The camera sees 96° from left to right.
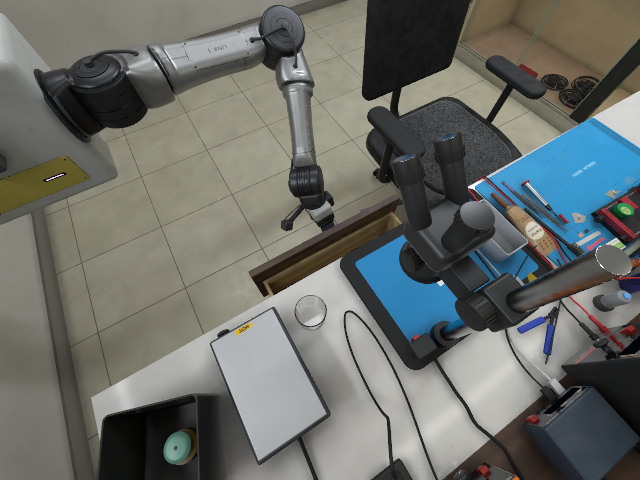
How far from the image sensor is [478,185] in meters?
0.689

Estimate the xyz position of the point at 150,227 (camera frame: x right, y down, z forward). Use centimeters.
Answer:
(-90.0, -6.6, 154.6)

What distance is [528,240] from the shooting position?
2.014ft

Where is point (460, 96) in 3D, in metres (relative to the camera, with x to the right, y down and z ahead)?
(0.967, -0.988, 2.003)

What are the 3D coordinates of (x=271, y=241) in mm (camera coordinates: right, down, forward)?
(-250, 8, 1503)

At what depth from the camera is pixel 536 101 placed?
6.148 ft

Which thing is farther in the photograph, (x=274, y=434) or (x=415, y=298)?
(x=415, y=298)

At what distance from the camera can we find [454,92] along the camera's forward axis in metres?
2.023

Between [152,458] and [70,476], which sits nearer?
[152,458]

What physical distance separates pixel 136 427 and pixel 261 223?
1168 mm

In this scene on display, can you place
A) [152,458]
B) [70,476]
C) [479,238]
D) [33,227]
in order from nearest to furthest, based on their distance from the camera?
[479,238]
[152,458]
[70,476]
[33,227]

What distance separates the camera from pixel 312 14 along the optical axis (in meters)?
2.495

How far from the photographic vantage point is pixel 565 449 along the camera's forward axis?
1.336 ft

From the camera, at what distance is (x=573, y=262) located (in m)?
0.239

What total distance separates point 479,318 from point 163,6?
266.8 cm

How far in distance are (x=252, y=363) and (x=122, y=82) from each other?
1.795 feet

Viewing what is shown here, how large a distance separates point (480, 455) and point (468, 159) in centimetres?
96.0

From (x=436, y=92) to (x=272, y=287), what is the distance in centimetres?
194.5

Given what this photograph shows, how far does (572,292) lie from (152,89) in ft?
2.330

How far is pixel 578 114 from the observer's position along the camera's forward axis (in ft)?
5.665

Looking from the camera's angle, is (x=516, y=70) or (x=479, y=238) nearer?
(x=479, y=238)

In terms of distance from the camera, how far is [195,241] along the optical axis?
4.941ft

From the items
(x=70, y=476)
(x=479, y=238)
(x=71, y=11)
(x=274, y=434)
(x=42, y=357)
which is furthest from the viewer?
(x=71, y=11)
